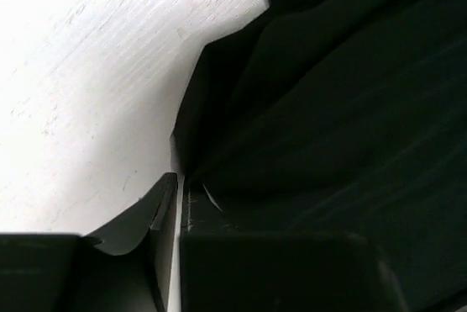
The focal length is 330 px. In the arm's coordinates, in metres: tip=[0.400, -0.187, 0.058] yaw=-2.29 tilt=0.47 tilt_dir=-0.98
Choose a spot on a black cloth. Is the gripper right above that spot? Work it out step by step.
Black cloth: pixel (322, 120)
Where the gripper would land: (173, 141)
Error right in the picture ≈ 0.084 m
Error up in the picture ≈ 0.011 m
Picture right, in the arm's axes = (cos(yaw), sin(yaw)) = (cos(-2.29), sin(-2.29)) = (-0.659, -0.752)
Picture up, in the arm's axes = (-sin(yaw), cos(yaw)) = (0.752, -0.659)
Move = error right · picture right + error up · picture up = 0.084 · (-0.659, -0.752) + 0.011 · (0.752, -0.659) = (-0.047, -0.070) m
Target = tip + move = (0.400, -0.187) + (-0.047, -0.070) = (0.353, -0.257) m
Length of the move = √((-0.047)² + (-0.070)²) = 0.084 m
Lined up (within 0.02 m)? 0.084 ≥ 0.02, so no
